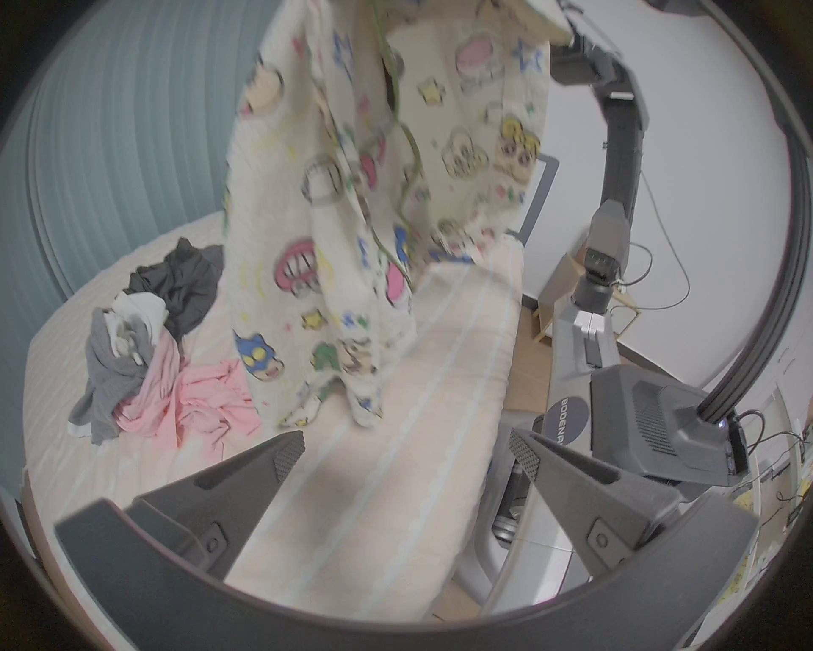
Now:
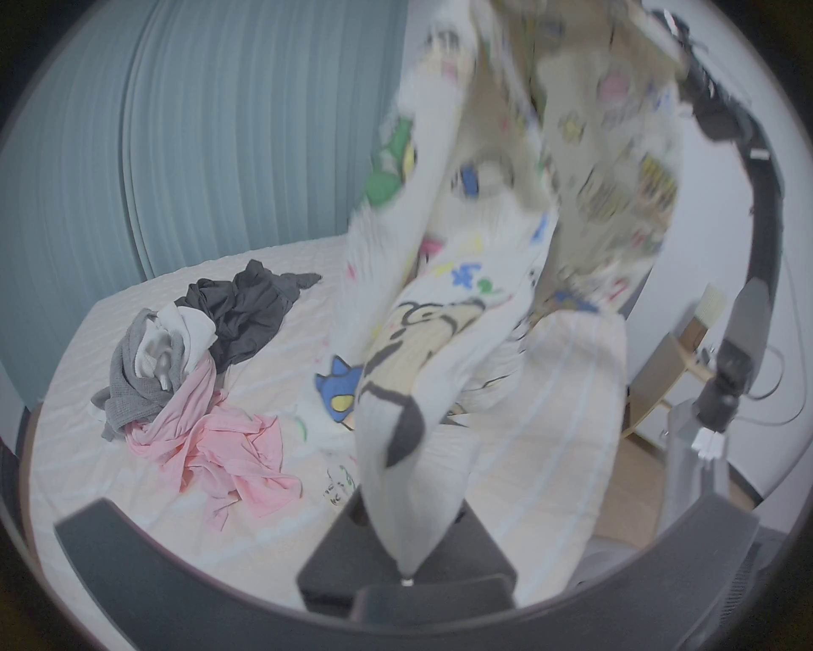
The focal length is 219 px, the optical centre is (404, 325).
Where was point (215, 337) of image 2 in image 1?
[166, 312]
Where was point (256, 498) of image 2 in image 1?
[241, 420]
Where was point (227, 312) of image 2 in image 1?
[170, 289]
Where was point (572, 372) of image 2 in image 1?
[470, 284]
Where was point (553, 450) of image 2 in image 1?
[458, 337]
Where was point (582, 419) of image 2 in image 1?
[480, 315]
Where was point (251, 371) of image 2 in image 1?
[204, 334]
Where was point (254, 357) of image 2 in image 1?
[202, 323]
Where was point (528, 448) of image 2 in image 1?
[437, 337]
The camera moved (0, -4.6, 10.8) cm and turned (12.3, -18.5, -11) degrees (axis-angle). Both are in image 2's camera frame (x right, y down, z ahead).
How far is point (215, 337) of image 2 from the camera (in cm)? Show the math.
Same point in image 1: (166, 312)
Lens distortion: too large to triangulate
Estimated depth: about 30.5 cm
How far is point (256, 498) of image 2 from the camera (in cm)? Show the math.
Same point in image 1: (241, 420)
Lens distortion: too large to triangulate
Estimated depth: about 18.3 cm
